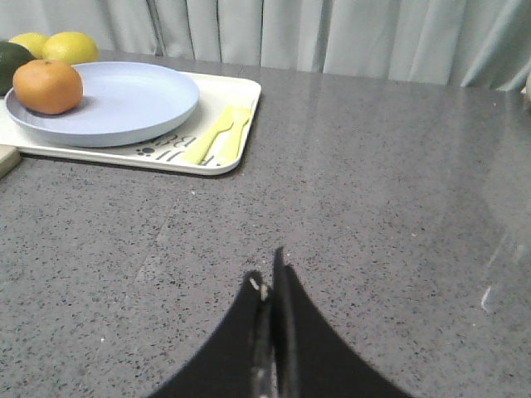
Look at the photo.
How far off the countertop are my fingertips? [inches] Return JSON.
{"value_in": 5.8}
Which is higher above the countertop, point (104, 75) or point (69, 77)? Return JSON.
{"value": "point (69, 77)"}
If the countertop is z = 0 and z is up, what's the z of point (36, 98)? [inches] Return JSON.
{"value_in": 1.3}
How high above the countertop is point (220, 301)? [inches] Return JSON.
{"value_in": 0.0}
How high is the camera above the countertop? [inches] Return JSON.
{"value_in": 9.4}
